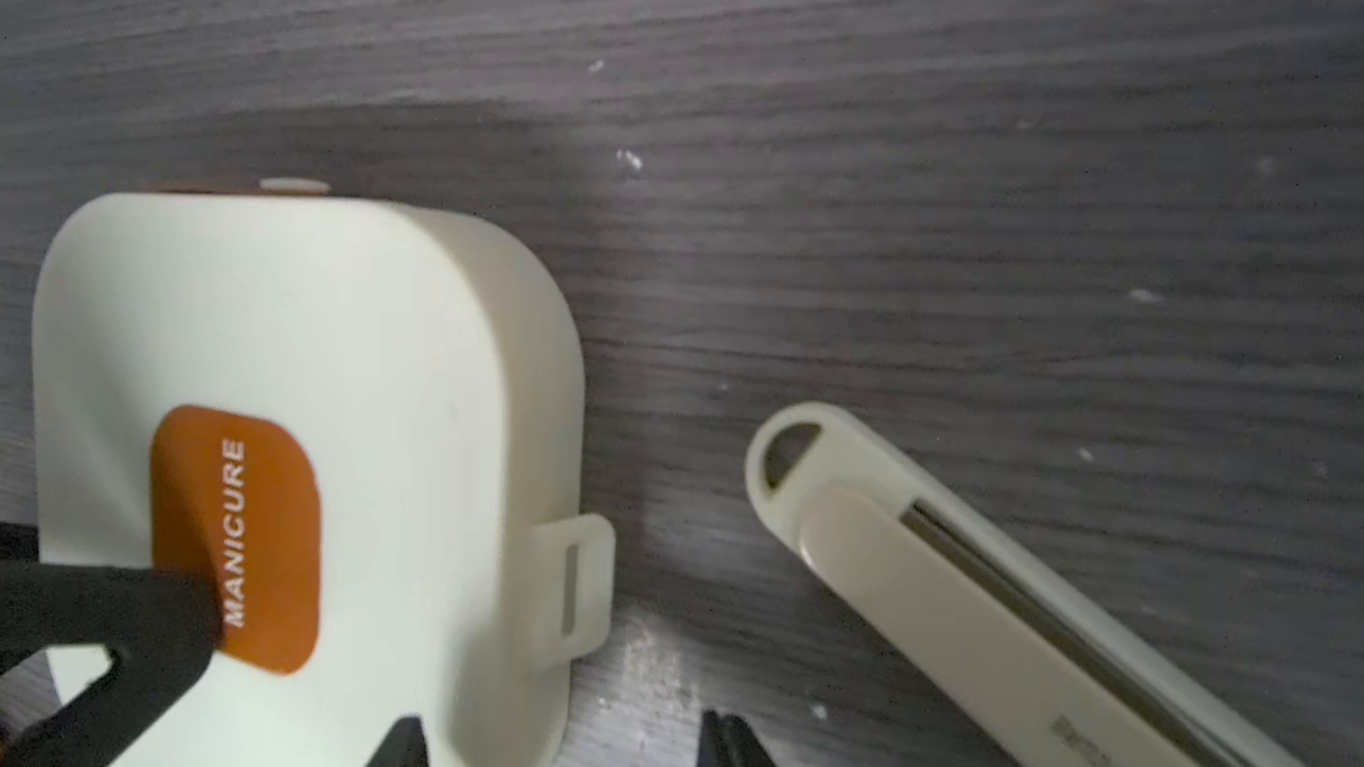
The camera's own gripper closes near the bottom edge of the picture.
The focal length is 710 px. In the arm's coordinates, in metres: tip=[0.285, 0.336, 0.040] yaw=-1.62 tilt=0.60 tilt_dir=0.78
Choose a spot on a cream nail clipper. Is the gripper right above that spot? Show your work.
Cream nail clipper: at (1029, 671)
Going straight down, the gripper lands at: (670, 652)
Offset right in the picture ≈ 0.050 m
Offset up in the picture ≈ 0.012 m, after correcting for the viewing angle (in raw pixels, the point is below the landing spot)
Picture right, in the arm's axes = (cos(yaw), sin(yaw)) = (cos(-1.62), sin(-1.62)) = (-0.049, -0.999)
Picture up, in the arm's axes = (-sin(yaw), cos(yaw)) = (0.999, -0.049)
Move = offset right × picture right + offset up × picture up = 0.050 × (-0.049, -0.999) + 0.012 × (0.999, -0.049) = (0.010, -0.051) m
Goal = tip + move = (0.285, 0.336) + (0.010, -0.051) = (0.295, 0.285) m
Length of the move = √(0.010² + (-0.051)²) = 0.052 m
Lined up (within 0.02 m)? 0.052 ≥ 0.02, so no
